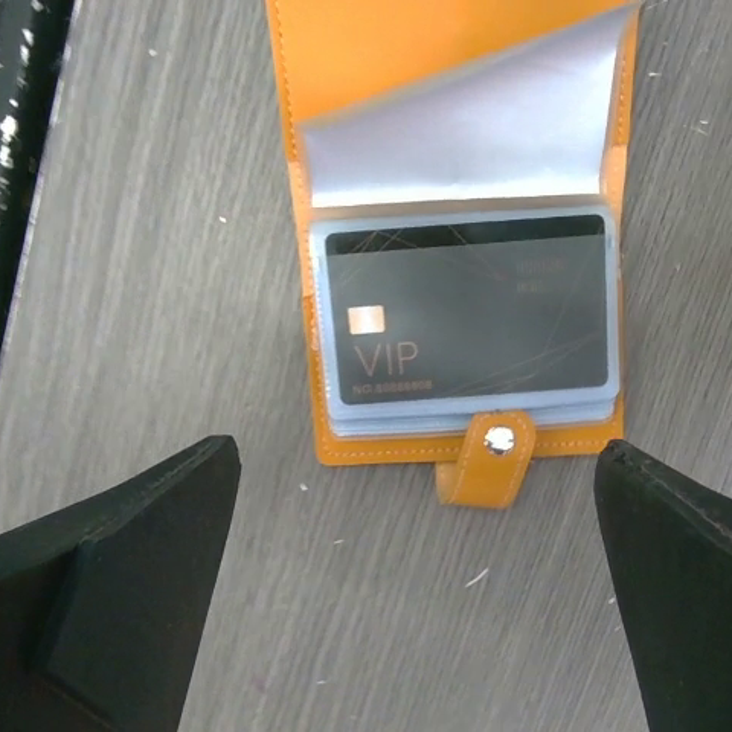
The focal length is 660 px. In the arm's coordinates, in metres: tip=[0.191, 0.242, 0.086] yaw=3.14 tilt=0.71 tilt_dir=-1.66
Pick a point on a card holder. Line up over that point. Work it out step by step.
Card holder: pixel (456, 99)
Going straight down, the gripper lands at: (398, 399)
Offset right in the picture ≈ 0.016 m
Offset up in the picture ≈ 0.088 m
Picture right, in the arm's axes = (cos(yaw), sin(yaw)) = (cos(3.14), sin(3.14)) = (-1.000, 0.002)
Picture up, in the arm's axes = (-sin(yaw), cos(yaw)) = (-0.002, -1.000)
Move = offset right · picture right + offset up · picture up = 0.016 · (-1.000, 0.002) + 0.088 · (-0.002, -1.000) = (-0.016, -0.088) m
Target = tip + move = (0.191, 0.242) + (-0.016, -0.088) = (0.175, 0.154) m
Distance to move = √((-0.016)² + (-0.088)²) = 0.089 m
Lined up before the move (within 0.02 m)? 0.089 ≥ 0.02, so no
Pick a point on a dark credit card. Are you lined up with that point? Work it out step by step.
Dark credit card: pixel (470, 301)
Going straight down, the gripper lands at: (398, 399)
Offset right in the picture ≈ 0.022 m
Offset up in the picture ≈ 0.031 m
Picture right, in the arm's axes = (cos(yaw), sin(yaw)) = (cos(3.14), sin(3.14)) = (-1.000, 0.002)
Picture up, in the arm's axes = (-sin(yaw), cos(yaw)) = (-0.002, -1.000)
Move = offset right · picture right + offset up · picture up = 0.022 · (-1.000, 0.002) + 0.031 · (-0.002, -1.000) = (-0.022, -0.031) m
Target = tip + move = (0.191, 0.242) + (-0.022, -0.031) = (0.169, 0.211) m
Distance to move = √((-0.022)² + (-0.031)²) = 0.038 m
Lined up (within 0.02 m)? 0.038 ≥ 0.02, so no
